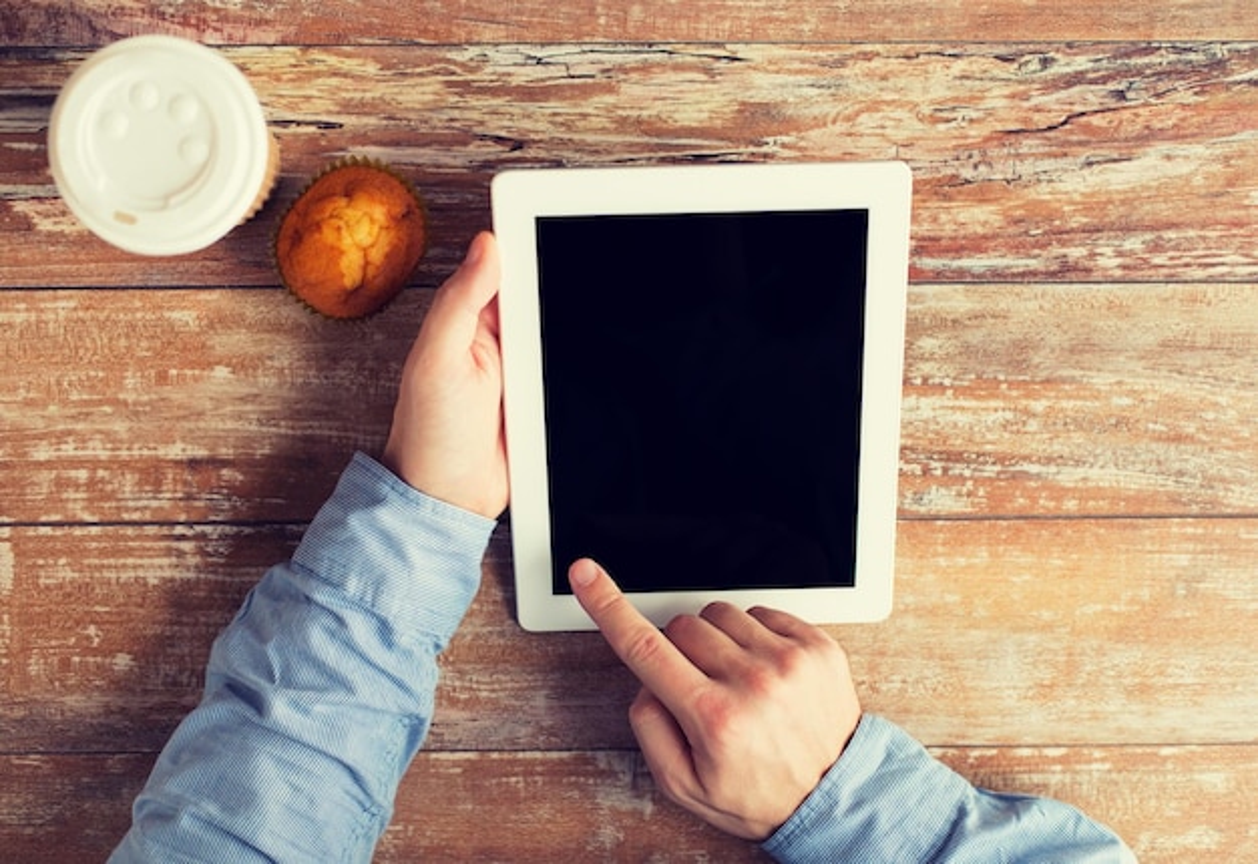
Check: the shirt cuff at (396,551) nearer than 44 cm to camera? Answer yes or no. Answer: No
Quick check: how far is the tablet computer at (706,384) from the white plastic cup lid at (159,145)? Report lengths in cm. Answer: 26.8
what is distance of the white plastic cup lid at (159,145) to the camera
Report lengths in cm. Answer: 69.3
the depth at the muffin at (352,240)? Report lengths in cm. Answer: 72.5
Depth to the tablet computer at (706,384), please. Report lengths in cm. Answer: 75.1
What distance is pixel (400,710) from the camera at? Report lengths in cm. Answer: 74.0
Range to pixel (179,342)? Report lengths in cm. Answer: 78.1
